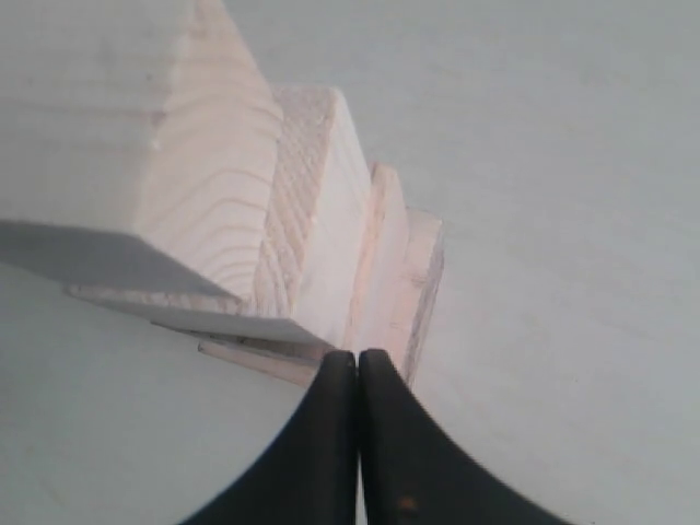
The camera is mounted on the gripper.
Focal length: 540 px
Pick the nearer of the point at x=224, y=236 and the point at x=503, y=496. For the point at x=224, y=236 versus the point at x=503, y=496, closer to the camera is the point at x=503, y=496.
Let me check the distance from the point at x=503, y=496 to the point at x=217, y=113. In meters, please. Roughly is fine. The point at x=503, y=496 and the point at x=217, y=113 are 0.06 m apart.
Tell me the distance from the viewpoint to the point at x=107, y=356. In meters, please. Roughly is fine. Along the camera's viewing axis, the point at x=107, y=356 is 0.30 m out.
